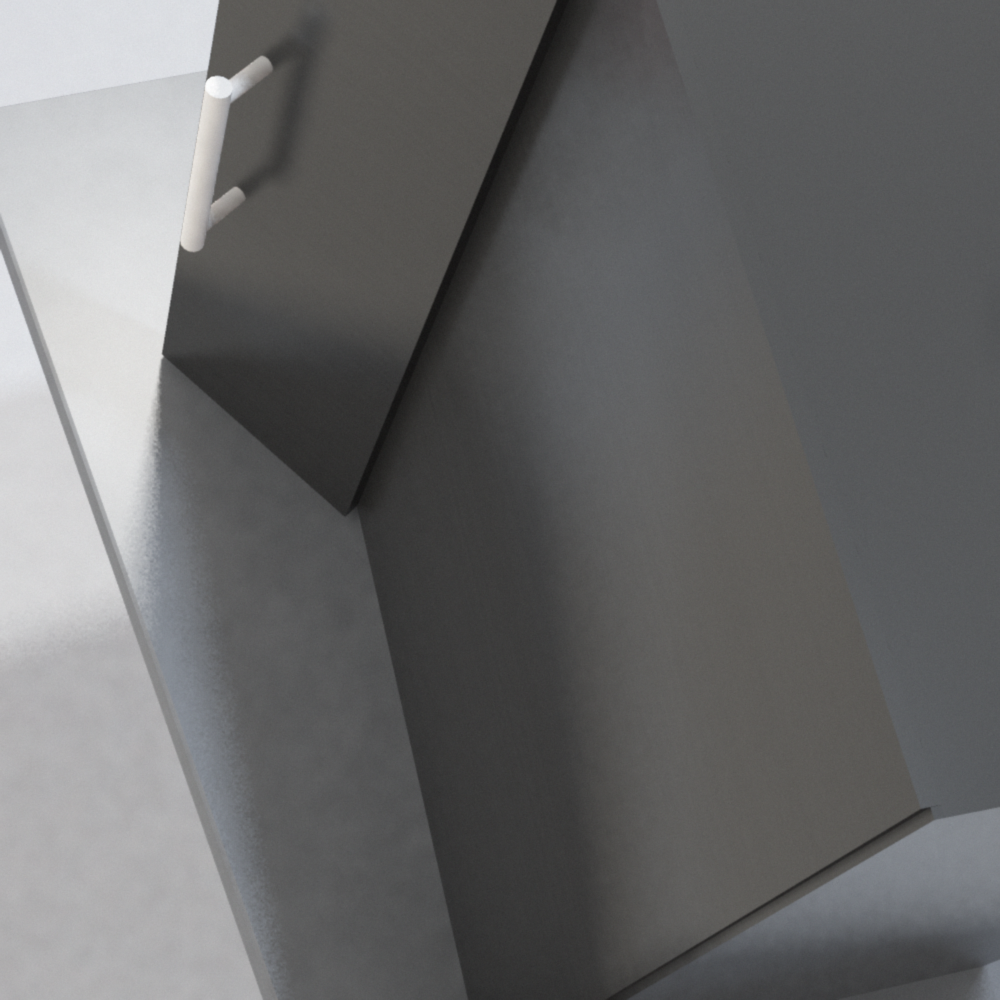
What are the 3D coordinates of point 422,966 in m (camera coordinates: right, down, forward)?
(-0.039, 0.236, 0.927)

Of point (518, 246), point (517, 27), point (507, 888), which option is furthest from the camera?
point (507, 888)

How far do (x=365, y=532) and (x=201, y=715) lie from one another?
0.452ft

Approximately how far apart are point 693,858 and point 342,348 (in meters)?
0.359

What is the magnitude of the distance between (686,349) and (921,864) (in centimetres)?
17.5

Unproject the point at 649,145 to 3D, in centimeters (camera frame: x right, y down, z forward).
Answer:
(4.8, -11.5, 59.5)

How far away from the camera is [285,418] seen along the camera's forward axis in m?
0.984

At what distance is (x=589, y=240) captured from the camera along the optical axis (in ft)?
2.142

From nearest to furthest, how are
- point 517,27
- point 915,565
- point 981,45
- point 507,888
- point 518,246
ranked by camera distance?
point 915,565
point 981,45
point 517,27
point 518,246
point 507,888

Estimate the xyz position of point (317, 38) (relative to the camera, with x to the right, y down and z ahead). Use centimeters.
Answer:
(-7.3, -18.5, 73.7)

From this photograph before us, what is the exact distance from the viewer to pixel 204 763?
0.943 m

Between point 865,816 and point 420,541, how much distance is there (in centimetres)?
42.9

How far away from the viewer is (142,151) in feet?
3.571

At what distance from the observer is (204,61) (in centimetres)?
205.4

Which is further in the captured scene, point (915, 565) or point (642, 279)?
point (642, 279)

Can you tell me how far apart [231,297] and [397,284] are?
14.3cm

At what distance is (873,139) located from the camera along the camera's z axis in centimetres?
57.5

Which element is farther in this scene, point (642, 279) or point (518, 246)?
point (518, 246)

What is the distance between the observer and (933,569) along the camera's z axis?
51.4 cm

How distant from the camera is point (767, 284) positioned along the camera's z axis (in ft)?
1.774

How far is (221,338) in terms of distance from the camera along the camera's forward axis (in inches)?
38.20

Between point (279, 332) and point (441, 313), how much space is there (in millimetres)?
125
